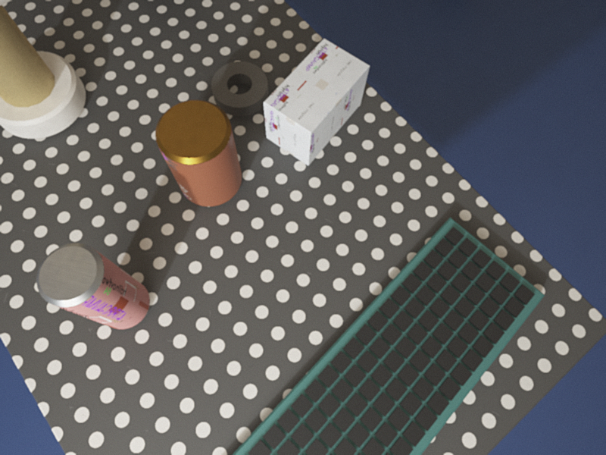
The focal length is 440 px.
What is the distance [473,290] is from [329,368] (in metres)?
0.18

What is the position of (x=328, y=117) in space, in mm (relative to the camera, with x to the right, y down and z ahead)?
(28, -123, 495)

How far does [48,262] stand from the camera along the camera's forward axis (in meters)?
0.36

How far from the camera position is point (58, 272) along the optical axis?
1.161ft

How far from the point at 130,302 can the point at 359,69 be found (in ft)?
1.15

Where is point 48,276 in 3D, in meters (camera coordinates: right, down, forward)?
(-0.203, 0.039, 0.353)

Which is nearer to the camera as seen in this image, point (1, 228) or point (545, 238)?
point (1, 228)

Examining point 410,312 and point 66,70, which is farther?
point 66,70

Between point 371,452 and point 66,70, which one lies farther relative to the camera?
point 66,70

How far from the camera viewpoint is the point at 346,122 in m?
0.57

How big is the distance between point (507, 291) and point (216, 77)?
0.43 m

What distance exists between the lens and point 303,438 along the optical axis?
0.42 metres

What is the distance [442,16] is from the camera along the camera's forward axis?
1516mm

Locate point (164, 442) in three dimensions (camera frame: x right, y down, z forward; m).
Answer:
(-0.135, 0.210, 0.433)

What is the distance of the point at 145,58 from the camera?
59.6 cm

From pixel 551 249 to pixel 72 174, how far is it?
1194 millimetres

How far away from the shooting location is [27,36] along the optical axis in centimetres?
60.4

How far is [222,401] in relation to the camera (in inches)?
17.62

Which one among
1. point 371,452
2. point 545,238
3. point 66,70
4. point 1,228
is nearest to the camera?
point 371,452

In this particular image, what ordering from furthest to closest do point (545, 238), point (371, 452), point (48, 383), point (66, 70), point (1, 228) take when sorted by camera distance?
1. point (545, 238)
2. point (66, 70)
3. point (1, 228)
4. point (48, 383)
5. point (371, 452)

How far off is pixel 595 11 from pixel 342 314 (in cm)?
166.9

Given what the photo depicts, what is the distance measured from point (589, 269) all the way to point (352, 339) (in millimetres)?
1050

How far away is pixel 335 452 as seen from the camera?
419 millimetres
